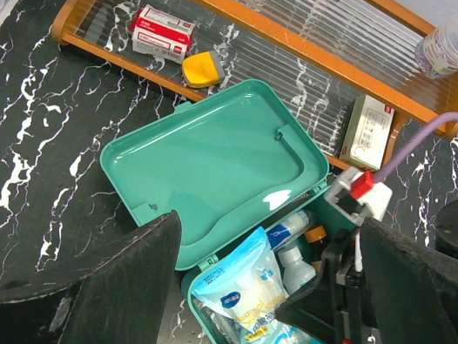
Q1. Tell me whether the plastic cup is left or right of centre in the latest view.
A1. right

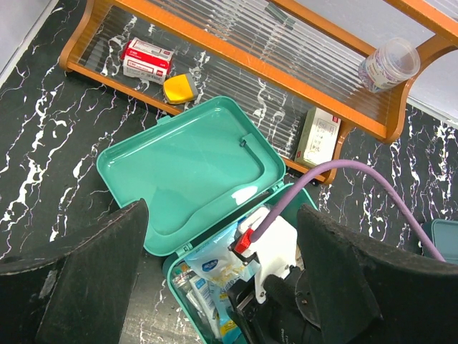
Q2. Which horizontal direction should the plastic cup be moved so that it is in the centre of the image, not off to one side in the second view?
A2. left

